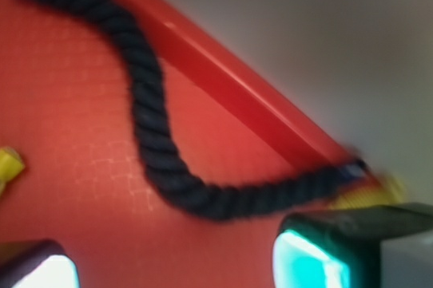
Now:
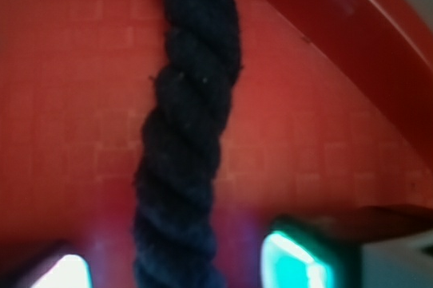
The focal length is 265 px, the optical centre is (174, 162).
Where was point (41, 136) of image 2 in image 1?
[60, 143]
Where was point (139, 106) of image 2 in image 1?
[111, 124]
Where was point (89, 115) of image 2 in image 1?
[85, 130]
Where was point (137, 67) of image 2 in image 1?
[108, 104]
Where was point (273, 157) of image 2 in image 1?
[181, 145]
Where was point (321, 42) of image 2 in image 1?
[201, 85]
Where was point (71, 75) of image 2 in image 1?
[73, 111]
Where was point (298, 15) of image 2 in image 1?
[188, 72]
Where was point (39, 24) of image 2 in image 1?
[53, 84]
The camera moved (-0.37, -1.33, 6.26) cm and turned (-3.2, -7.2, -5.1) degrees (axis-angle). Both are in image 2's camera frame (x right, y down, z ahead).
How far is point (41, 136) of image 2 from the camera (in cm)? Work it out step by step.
Match in image 1: (60, 143)
Lens distortion: small
Corrected for the turn = (60, 143) rotated by (3.2, 7.2, 5.1) degrees = (100, 121)
Parallax in x = 100 - 41 = 59 px
Pixels from centre = 100 - 174 = -74 px
Depth = (focal length × move right - pixels from centre × move ahead) / parallax = (265 × (-0.37) - (-74) × 6.26) / 59 = (-98.05 - (-463.24)) / 59 = 365.19 / 59 = 6.2 cm
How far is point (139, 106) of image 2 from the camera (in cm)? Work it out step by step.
Match in image 1: (111, 124)
Lens distortion: small
Corrected for the turn = (111, 124) rotated by (3.2, 7.2, 5.1) degrees = (149, 106)
Parallax in x = 149 - 139 = 10 px
Pixels from centre = 149 - 174 = -25 px
Depth = (focal length × move right - pixels from centre × move ahead) / parallax = (265 × (-0.37) - (-25) × 6.26) / 10 = (-98.05 - (-156.5)) / 10 = 58.45 / 10 = 5.8 cm
